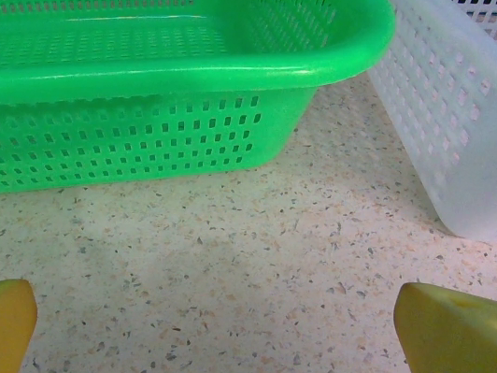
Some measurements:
Within the frame, could more equal-width items be lined up side by side to the right of the teal basket at (x=70, y=64) than to its left?
yes
To move the white basket at (x=439, y=80) away from the middle of the image, do I slide it right or left?
right
